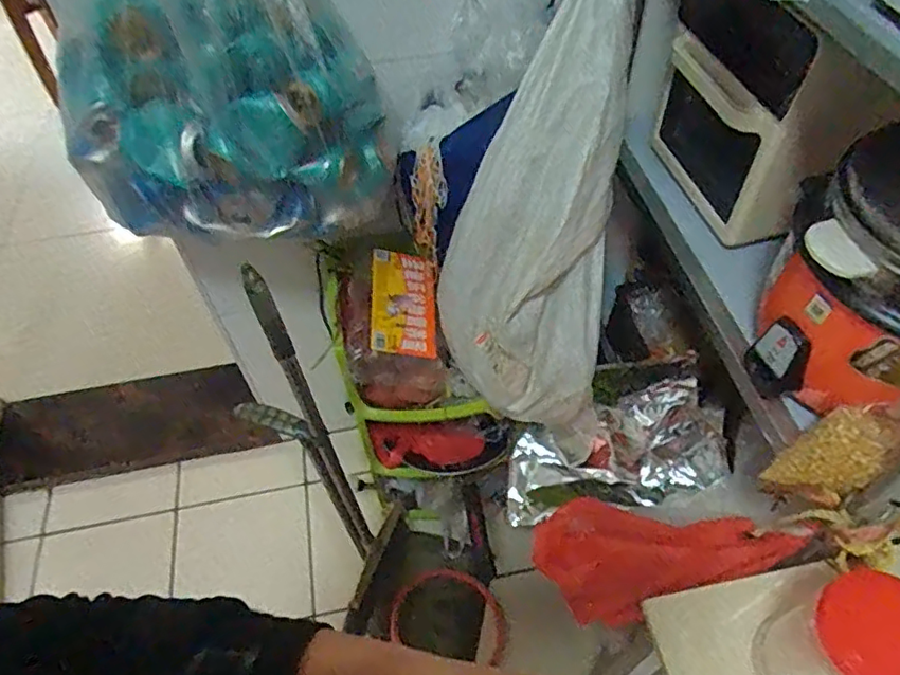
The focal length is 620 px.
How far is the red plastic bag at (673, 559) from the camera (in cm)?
76.3
